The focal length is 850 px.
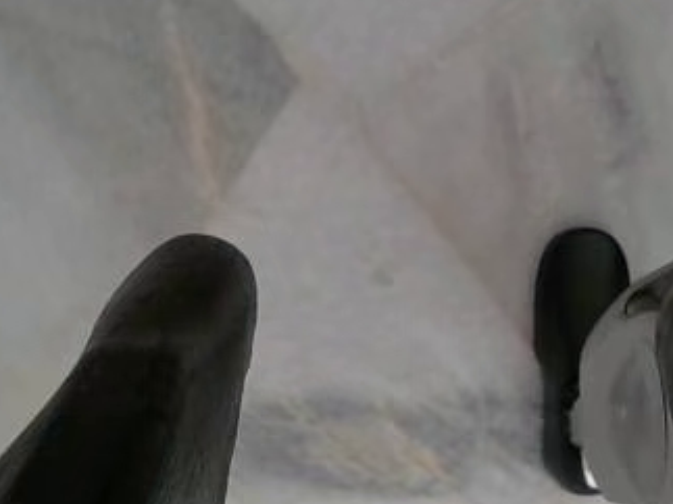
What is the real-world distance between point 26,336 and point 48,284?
44 millimetres

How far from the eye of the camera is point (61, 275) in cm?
65.6

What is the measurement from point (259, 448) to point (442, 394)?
0.14m

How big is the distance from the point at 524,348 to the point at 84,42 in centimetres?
39.6

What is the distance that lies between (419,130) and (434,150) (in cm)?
1.9

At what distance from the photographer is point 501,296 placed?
2.068 ft

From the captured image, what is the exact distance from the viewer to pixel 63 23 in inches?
25.41

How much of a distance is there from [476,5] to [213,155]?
0.22 metres

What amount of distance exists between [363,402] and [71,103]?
0.31 meters

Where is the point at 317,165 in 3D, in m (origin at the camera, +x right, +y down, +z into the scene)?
(-0.013, -0.063, 0.635)

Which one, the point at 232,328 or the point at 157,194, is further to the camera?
the point at 157,194

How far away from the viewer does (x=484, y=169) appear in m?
0.63

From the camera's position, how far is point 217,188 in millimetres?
642

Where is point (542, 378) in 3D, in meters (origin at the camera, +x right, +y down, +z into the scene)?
(0.155, 0.095, 0.631)

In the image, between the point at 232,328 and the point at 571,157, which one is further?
the point at 571,157

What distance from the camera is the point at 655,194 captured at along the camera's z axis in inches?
24.42

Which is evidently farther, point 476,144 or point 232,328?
point 476,144

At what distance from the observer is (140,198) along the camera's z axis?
64.7 cm

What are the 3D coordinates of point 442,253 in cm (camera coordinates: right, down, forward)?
(7.9, 0.1, 63.1)

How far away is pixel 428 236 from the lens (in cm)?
63.2

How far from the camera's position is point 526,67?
0.62m
